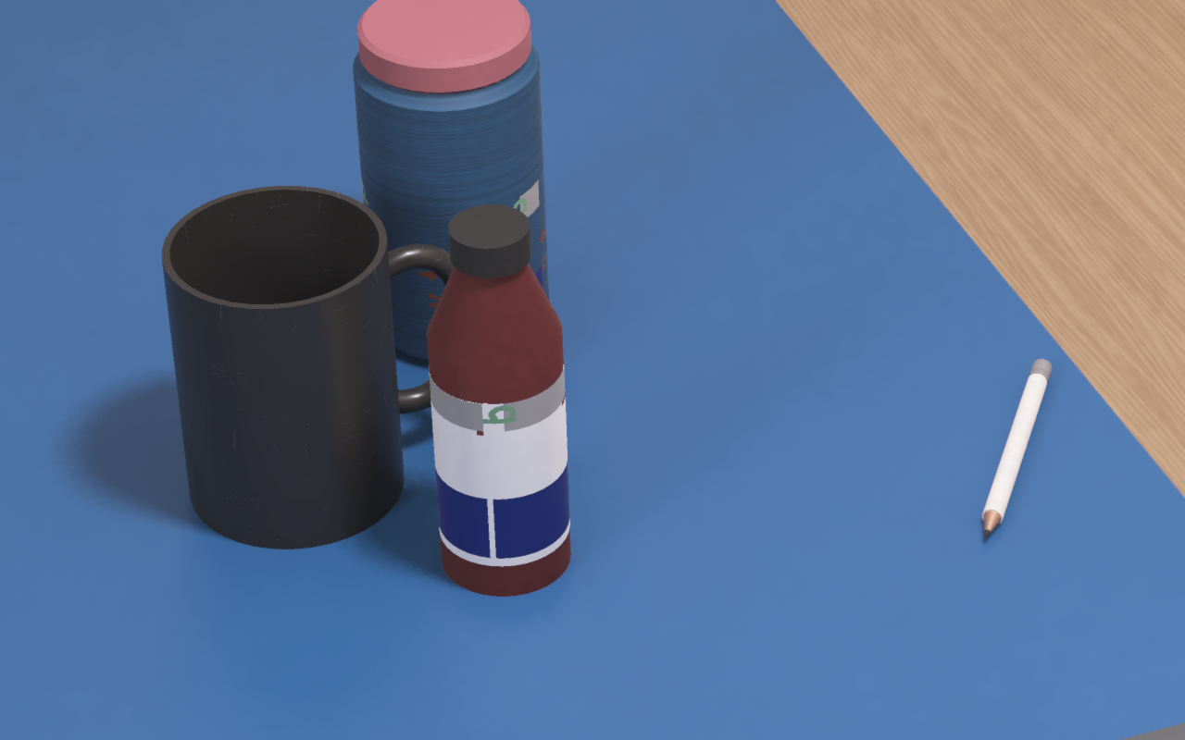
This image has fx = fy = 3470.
What's the z-distance of the mug located at <290, 369> from the camera? Roughly is fine.

Roughly 4 ft

Give me the range from the camera to the pen located at <1016, 445>. Roughly is fine.

Roughly 5 ft

Estimate the real-world distance between the mug located at <290, 369> and the pen located at <1016, 445>. Roughly is fine.

Roughly 1 ft

camera to the spot at pixel <1106, 381> longer than camera to the spot at pixel <260, 440>? (yes/no)

Yes

Give me the depth of the jar located at <446, 132>. Roughly is fine.

Roughly 5 ft

What is the direct line distance between the spot at pixel <1106, 381> and the bottle located at <498, 412>? Roughly is fine.

Roughly 5 ft

How far into the scene is the bottle located at <498, 412>, counting from the camera? Roughly is fine.

Roughly 4 ft

